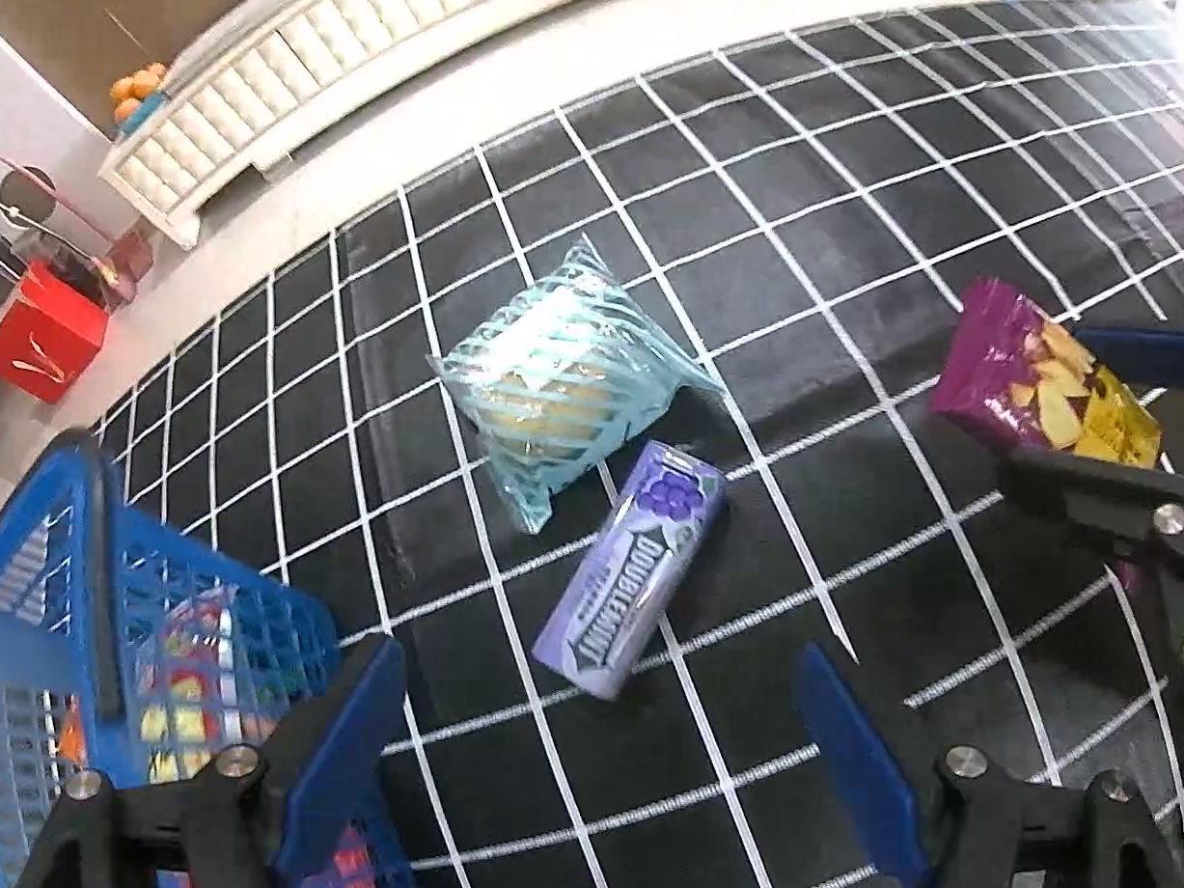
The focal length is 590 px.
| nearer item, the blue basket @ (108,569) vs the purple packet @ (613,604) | the blue basket |
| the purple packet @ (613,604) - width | 1.1 inches |
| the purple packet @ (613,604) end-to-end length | 3.1 inches |
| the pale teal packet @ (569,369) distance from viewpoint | 7.5 inches |
